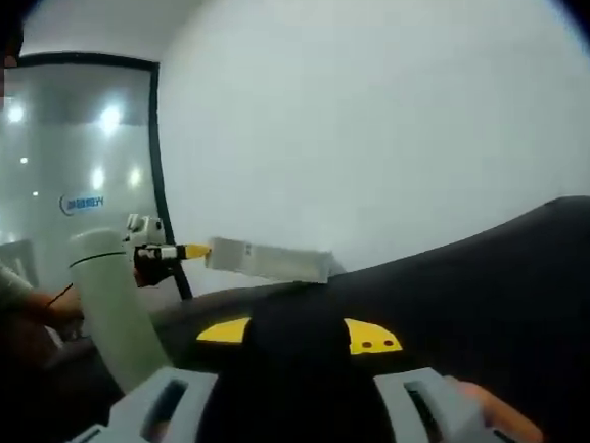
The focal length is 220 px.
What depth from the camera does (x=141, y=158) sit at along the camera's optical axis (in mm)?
905

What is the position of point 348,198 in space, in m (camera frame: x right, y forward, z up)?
(0.120, 0.477, 0.051)

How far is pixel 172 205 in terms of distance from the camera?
922 mm

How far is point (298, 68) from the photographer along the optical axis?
1.632ft

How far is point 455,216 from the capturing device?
350mm

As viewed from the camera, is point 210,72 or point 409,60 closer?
point 409,60

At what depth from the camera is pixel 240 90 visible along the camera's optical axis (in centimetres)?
61.1

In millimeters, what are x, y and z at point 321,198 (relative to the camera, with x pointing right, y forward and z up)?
(63, 512, 54)

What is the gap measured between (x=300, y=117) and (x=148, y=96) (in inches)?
46.33

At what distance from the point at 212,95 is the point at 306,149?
49.8 cm

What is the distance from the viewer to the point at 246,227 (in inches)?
25.79

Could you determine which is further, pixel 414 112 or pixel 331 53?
pixel 331 53

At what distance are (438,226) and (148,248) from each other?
0.58m

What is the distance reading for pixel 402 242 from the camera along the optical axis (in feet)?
1.38

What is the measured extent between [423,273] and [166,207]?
1.09m

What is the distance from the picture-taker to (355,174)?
18.16 inches

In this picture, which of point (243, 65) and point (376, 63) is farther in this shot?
point (243, 65)
